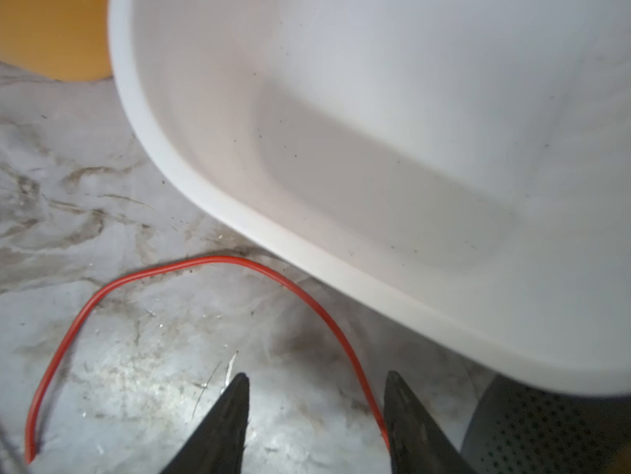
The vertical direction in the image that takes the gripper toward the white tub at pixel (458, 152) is up.
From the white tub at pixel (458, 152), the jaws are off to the left as seen in the photo.
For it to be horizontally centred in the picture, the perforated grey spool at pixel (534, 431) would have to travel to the left.
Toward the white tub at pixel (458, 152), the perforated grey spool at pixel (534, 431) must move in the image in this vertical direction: up.
